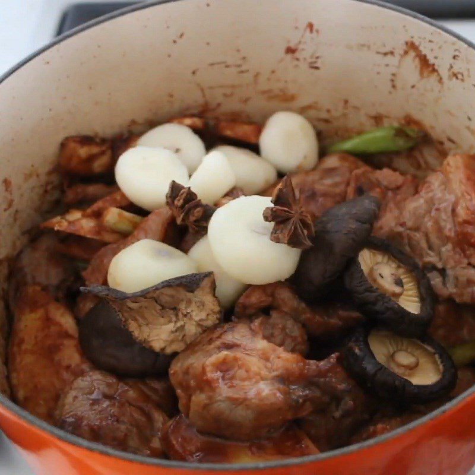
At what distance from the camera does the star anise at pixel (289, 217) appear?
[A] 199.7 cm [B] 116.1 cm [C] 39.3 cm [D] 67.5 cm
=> C
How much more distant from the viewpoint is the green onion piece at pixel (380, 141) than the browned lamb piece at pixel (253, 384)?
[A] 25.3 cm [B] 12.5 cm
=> B
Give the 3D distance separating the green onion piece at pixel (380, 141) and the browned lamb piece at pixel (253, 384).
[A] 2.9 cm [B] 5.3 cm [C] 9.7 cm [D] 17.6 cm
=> D
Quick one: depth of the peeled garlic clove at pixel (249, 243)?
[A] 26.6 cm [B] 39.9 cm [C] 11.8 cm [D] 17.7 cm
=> B
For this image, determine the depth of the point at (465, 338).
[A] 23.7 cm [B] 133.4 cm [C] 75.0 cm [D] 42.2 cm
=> D
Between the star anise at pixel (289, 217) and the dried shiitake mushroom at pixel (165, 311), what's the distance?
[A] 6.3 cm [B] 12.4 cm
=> A
